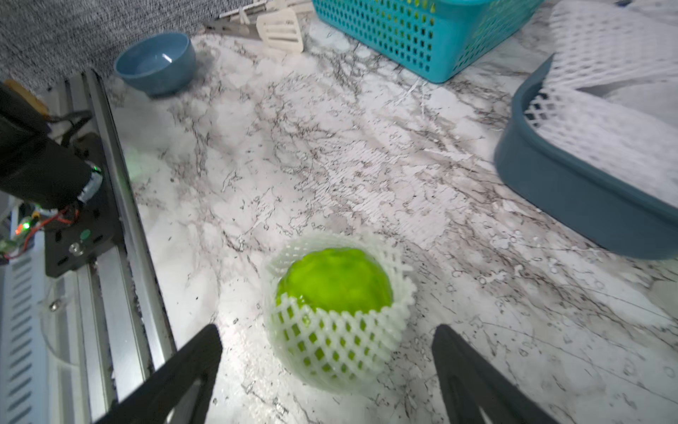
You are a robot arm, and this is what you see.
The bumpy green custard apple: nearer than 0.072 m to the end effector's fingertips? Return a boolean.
True

